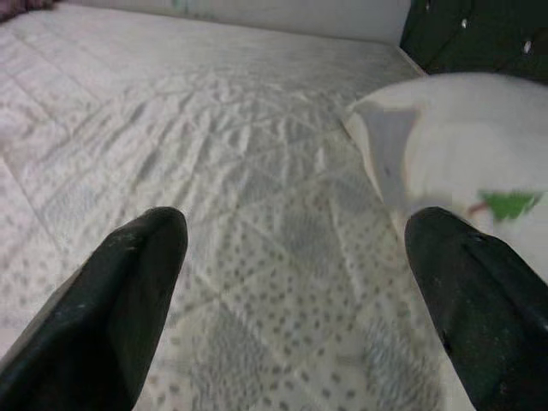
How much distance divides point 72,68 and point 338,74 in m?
0.65

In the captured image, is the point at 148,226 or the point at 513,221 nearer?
the point at 148,226

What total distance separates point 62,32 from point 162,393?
1.07 metres

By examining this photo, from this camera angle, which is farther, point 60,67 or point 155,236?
point 60,67

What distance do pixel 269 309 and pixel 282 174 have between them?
0.812ft

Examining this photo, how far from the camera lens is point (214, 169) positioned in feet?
1.74

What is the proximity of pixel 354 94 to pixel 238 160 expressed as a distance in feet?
1.43

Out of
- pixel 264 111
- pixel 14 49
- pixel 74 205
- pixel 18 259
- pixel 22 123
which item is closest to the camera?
pixel 18 259

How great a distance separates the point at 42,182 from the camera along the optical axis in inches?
18.03

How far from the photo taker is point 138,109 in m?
0.65

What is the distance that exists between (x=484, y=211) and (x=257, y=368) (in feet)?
0.81

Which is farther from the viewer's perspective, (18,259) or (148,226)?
(18,259)

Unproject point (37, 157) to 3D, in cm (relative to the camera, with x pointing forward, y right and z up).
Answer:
(50.0, -34.6, 6.8)

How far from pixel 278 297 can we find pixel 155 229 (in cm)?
29.6

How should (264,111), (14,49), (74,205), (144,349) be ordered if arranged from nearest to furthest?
(144,349)
(74,205)
(264,111)
(14,49)

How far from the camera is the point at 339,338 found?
1.096ft

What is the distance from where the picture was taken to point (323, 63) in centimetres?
101.8

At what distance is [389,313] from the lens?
365 mm

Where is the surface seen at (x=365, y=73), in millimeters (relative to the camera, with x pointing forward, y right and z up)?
(996, 250, 377)

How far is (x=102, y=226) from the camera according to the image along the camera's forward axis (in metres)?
0.41

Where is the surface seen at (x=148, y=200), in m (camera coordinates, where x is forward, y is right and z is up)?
(0.454, -0.168, 0.006)

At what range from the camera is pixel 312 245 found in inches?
16.91

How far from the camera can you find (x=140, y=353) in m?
0.07
